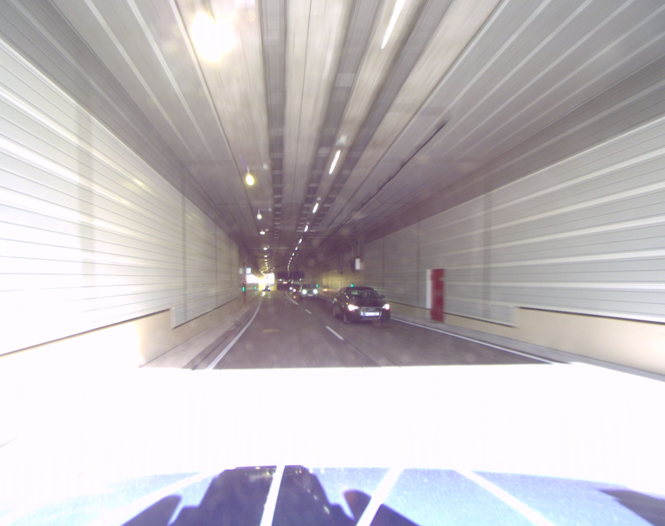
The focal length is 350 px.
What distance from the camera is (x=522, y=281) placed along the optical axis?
29.5ft

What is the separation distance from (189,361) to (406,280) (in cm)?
1163

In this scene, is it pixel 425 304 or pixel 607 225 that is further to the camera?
pixel 425 304

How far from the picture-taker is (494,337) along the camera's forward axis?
10.0m

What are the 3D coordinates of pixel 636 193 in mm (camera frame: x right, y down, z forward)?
(4753, -1066, 6433)

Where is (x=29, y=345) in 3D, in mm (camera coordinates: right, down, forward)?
(-3264, 874, 3249)

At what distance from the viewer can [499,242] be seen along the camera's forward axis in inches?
391

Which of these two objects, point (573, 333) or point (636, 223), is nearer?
point (636, 223)

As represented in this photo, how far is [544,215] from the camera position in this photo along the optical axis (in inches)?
330

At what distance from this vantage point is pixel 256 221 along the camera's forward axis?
18.3 metres

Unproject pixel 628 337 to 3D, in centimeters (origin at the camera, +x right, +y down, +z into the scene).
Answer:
(476, 125, 641)

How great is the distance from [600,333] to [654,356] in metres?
0.93

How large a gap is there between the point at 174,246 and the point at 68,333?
15.8ft

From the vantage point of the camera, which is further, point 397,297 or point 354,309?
point 397,297

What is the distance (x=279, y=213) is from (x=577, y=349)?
1161 cm

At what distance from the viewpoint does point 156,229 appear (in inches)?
284

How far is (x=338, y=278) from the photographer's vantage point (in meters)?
35.2

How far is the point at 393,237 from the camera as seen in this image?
61.5ft

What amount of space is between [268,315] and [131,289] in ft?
41.5

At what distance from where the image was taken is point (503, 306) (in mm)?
9662

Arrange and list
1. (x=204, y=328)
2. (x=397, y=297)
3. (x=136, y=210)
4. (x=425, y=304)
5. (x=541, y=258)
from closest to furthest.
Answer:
(x=136, y=210)
(x=541, y=258)
(x=204, y=328)
(x=425, y=304)
(x=397, y=297)

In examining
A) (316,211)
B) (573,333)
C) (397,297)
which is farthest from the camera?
(397,297)

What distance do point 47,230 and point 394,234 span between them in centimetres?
1623
